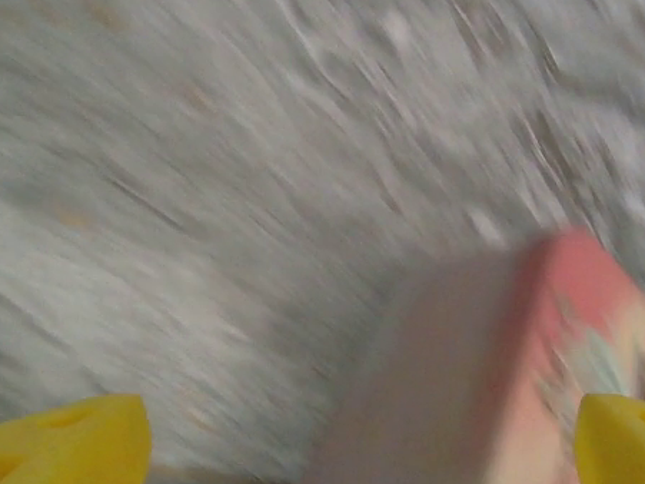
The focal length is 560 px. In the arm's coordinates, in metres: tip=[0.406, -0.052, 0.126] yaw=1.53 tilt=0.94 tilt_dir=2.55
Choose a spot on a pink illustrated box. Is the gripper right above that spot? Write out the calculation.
Pink illustrated box: pixel (442, 457)
Spot straight below the gripper: (161, 409)
Offset right in the picture ≈ 0.059 m
Offset up in the picture ≈ -0.012 m
Picture right, in the arm's axes = (cos(yaw), sin(yaw)) = (cos(1.53), sin(1.53)) = (0.041, 0.999)
Picture up, in the arm's axes = (-sin(yaw), cos(yaw)) = (-0.999, 0.041)
Move = offset right * picture right + offset up * picture up = 0.059 * (0.041, 0.999) + (-0.012) * (-0.999, 0.041) = (0.014, 0.058) m
New position = tip + move = (0.406, -0.052) + (0.014, 0.058) = (0.420, 0.006) m
Length of the move = sqrt(0.014^2 + 0.058^2) = 0.060 m
Lined up (within 0.02 m)? 0.060 >= 0.02, so no
